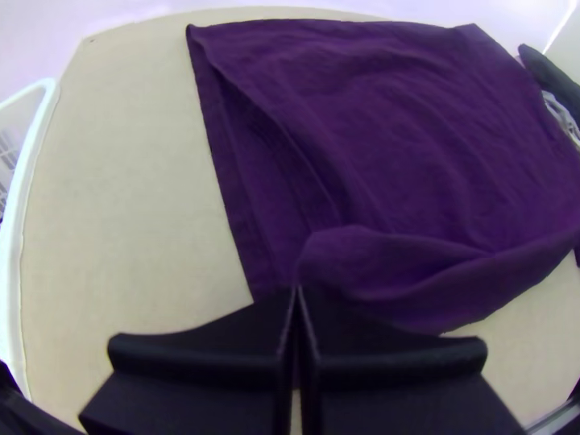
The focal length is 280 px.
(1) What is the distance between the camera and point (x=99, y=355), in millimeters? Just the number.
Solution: 126
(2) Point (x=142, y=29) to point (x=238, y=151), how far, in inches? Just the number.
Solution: 12
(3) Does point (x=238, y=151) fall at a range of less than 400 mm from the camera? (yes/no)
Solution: yes
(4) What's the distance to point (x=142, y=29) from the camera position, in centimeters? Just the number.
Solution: 30
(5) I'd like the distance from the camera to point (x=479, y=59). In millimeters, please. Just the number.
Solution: 375
